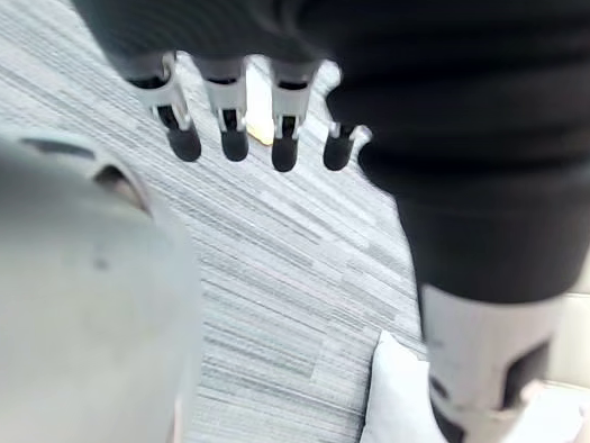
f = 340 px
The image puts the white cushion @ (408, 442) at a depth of 67.4 cm.
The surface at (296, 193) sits 75.2 cm from the camera.
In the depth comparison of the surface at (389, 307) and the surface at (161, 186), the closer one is the surface at (161, 186).
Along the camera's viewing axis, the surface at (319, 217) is 77.9 cm out.
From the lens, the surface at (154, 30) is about 10.0 cm away.
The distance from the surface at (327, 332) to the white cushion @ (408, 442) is 26.4 cm.
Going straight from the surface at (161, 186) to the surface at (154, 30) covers 53.3 cm.
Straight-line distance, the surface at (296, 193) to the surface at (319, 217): 8.0 cm.
